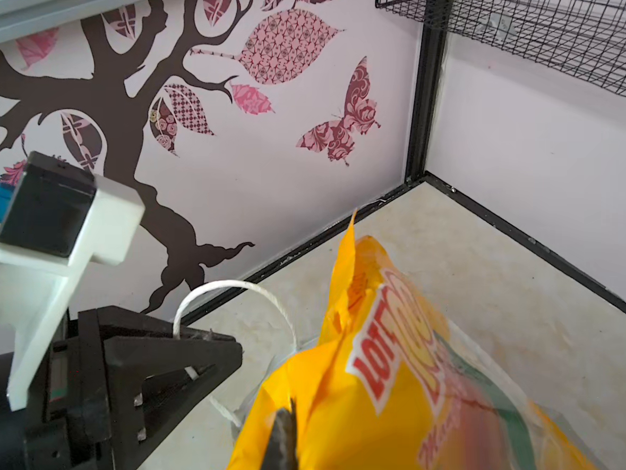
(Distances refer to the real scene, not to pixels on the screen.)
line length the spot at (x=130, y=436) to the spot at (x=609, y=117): 24.9 inches
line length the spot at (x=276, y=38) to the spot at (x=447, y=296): 17.5 inches
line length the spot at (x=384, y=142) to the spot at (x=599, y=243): 15.2 inches
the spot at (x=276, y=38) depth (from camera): 18.9 inches
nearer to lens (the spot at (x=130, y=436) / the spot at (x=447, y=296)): The spot at (x=130, y=436)
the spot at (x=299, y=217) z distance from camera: 27.8 inches
